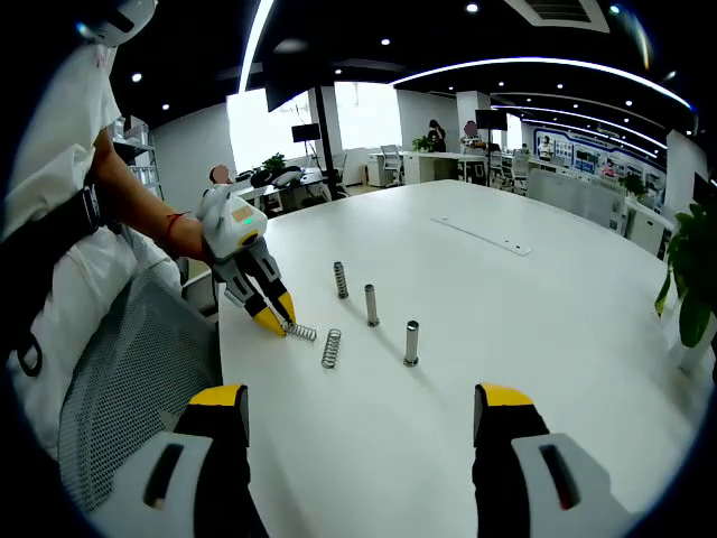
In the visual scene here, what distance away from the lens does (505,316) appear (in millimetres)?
284

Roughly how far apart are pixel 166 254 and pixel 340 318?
3.245ft

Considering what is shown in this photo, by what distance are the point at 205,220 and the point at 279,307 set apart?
157 millimetres

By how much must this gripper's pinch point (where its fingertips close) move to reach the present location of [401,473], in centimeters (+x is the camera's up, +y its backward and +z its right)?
(-10.1, -1.9, 2.8)

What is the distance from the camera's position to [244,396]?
0.129 m

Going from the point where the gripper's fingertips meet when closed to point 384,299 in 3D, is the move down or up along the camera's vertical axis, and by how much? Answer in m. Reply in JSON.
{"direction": "up", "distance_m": 0.029}

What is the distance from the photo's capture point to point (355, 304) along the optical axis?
350 mm

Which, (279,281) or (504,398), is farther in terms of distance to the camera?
(279,281)

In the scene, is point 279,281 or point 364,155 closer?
point 279,281

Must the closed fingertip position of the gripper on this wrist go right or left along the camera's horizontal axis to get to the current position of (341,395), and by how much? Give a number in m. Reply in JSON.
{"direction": "left", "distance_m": 0.026}

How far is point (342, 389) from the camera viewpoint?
0.228m

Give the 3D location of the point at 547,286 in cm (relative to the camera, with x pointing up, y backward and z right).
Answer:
(-1.5, -32.2, 32.4)

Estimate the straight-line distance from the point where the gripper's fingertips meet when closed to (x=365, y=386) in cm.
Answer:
11.5

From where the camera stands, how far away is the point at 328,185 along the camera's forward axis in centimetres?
107.7

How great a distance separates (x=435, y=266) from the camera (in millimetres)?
416

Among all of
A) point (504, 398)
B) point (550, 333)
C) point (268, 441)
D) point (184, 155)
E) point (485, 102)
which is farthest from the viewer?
point (485, 102)

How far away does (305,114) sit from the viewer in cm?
382.5

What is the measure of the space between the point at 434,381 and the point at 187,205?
16.330ft

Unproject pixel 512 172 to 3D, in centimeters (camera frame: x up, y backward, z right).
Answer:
(207.7, -361.9, 294.0)

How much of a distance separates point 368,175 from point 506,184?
10.062ft

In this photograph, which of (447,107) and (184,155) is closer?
(184,155)

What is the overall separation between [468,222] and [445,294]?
1.141 ft

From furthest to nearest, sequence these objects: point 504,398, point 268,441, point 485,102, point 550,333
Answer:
point 485,102
point 550,333
point 268,441
point 504,398

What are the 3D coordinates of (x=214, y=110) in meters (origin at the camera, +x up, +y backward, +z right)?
(3.164, -2.948, -2.799)

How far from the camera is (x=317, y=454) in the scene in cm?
16.6

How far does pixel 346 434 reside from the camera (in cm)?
18.3

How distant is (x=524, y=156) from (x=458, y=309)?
5054mm
